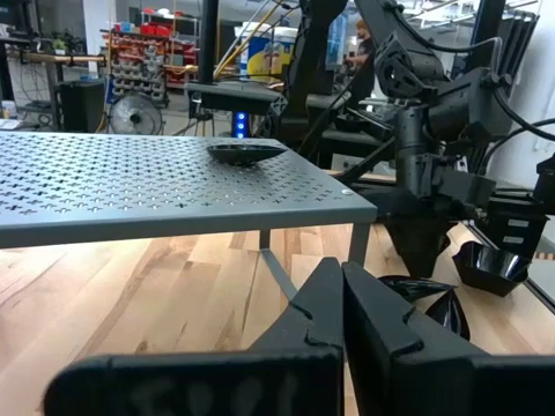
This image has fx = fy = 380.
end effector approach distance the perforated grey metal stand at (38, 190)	12.7 centimetres
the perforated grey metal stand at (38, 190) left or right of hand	Left
